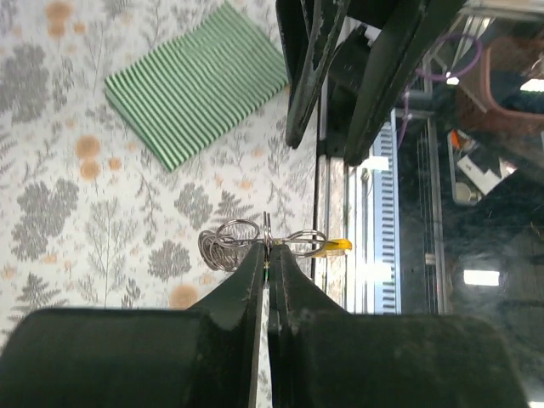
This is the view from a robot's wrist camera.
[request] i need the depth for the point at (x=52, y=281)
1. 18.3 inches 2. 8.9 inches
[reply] 1
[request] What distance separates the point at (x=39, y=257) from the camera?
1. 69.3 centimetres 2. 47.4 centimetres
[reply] 2
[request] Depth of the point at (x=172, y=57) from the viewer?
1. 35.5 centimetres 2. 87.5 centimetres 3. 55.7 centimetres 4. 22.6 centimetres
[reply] 3
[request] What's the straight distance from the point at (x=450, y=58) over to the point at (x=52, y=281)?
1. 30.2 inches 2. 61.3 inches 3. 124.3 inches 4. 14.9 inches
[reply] 1
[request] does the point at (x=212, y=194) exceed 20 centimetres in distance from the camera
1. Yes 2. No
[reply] 1
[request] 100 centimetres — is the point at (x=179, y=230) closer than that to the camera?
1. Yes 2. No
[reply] 1
